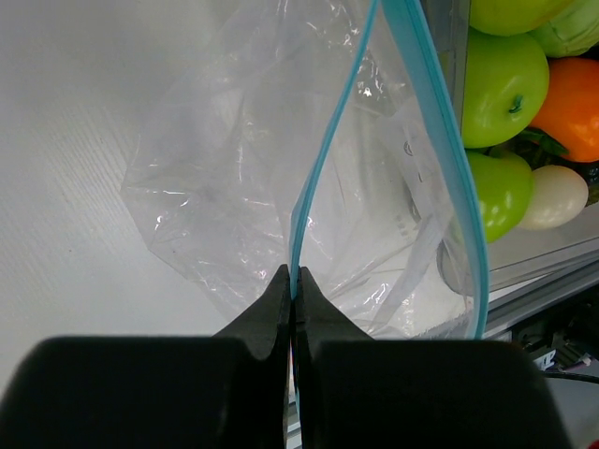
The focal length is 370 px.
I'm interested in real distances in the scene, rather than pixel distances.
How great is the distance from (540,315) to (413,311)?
0.179m

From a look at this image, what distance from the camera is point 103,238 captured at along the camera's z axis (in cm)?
25.3

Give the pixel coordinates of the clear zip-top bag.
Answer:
(225, 178)

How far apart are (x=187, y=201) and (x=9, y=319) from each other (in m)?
0.150

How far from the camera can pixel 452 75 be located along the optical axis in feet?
0.619

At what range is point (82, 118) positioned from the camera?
221mm

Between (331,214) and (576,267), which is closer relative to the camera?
(331,214)

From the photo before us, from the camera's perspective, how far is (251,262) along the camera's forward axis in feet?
0.968

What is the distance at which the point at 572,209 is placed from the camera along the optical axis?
0.906 ft

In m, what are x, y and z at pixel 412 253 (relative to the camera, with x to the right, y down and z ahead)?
(0.105, 0.025, 0.345)

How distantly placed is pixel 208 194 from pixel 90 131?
0.271 feet

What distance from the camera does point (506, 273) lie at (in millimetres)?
268

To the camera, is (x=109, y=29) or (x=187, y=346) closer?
(x=187, y=346)

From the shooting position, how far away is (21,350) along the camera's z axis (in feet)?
0.873

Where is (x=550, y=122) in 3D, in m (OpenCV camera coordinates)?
(0.172, -0.073, 0.249)

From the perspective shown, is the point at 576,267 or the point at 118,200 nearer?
the point at 118,200

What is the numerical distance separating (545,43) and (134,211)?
0.294m

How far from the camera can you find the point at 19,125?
212 millimetres
